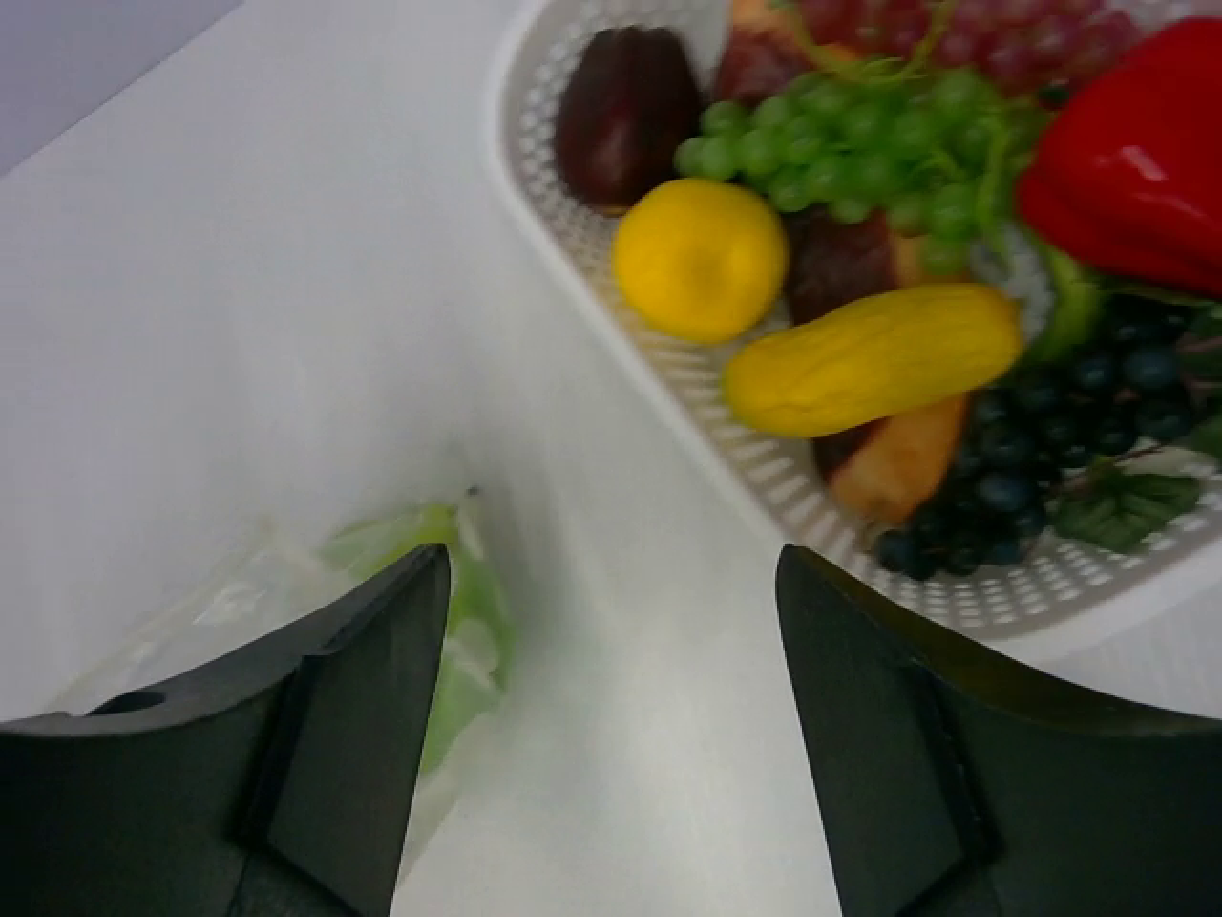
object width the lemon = 0.075 metres
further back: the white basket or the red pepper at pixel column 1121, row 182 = the white basket
